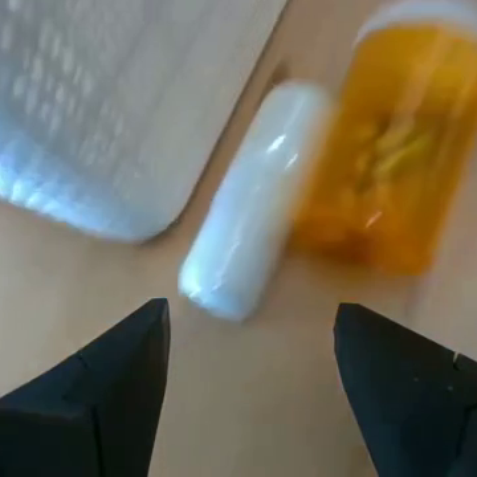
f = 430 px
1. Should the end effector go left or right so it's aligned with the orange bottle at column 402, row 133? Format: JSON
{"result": "right"}
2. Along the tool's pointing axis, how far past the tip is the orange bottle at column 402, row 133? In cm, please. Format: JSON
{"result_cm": 4}
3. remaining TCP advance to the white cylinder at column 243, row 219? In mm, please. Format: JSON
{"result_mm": 37}
